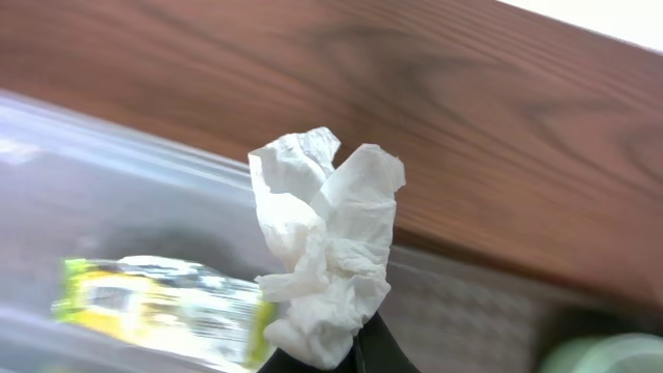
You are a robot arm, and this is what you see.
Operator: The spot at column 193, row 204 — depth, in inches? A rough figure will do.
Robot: 10 inches.
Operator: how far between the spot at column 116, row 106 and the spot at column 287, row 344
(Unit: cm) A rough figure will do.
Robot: 29 centimetres.
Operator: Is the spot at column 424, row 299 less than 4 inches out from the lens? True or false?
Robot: False.
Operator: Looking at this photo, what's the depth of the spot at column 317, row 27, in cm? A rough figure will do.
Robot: 30 centimetres.
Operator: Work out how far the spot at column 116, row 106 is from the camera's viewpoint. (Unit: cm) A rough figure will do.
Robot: 27 centimetres.
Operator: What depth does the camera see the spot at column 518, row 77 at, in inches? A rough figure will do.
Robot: 12 inches.
